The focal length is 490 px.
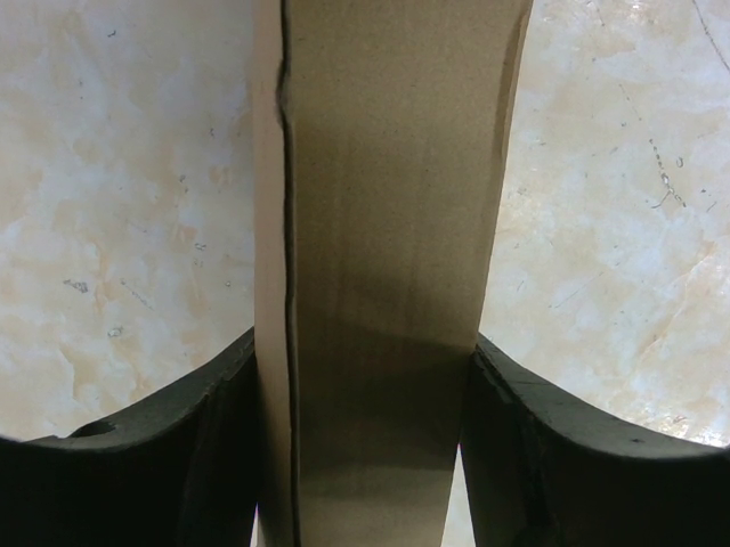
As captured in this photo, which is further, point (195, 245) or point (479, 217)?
point (195, 245)

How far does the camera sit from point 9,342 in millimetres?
218

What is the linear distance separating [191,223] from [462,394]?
5.26 inches

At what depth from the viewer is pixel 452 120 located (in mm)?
96

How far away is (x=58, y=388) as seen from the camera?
0.226 meters

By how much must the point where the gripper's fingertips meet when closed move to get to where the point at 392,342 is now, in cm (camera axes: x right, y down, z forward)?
(0.7, -0.4, -3.9)

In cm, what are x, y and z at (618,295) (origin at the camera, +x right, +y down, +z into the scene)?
(10.9, 1.0, 21.0)

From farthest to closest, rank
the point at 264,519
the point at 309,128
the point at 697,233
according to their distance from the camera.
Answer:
the point at 697,233
the point at 264,519
the point at 309,128

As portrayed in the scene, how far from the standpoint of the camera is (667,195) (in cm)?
19.6

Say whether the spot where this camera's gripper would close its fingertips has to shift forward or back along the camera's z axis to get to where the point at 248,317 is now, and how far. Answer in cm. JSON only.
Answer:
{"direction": "forward", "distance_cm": 6.5}

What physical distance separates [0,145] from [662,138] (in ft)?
0.842

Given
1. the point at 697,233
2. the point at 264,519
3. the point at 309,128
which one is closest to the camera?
the point at 309,128

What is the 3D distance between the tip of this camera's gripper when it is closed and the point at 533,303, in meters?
0.096

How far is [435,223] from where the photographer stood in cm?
10.3

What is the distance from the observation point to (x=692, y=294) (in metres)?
0.210

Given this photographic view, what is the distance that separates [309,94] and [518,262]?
141 millimetres

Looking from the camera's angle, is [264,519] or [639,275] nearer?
[264,519]

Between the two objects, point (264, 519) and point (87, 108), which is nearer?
point (264, 519)

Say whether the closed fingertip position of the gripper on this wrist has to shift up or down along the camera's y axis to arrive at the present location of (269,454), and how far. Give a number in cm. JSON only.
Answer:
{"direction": "down", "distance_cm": 2.4}

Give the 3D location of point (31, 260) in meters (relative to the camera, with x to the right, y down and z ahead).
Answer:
(-0.141, -0.006, 0.206)

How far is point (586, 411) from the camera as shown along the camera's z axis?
0.277 feet

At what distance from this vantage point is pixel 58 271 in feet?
0.680

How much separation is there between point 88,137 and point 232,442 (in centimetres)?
15.0

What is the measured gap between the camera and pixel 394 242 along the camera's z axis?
0.102m

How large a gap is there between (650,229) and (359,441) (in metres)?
0.156

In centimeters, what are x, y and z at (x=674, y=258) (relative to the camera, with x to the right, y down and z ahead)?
(13.0, -0.6, 20.5)

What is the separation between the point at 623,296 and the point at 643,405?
58 mm
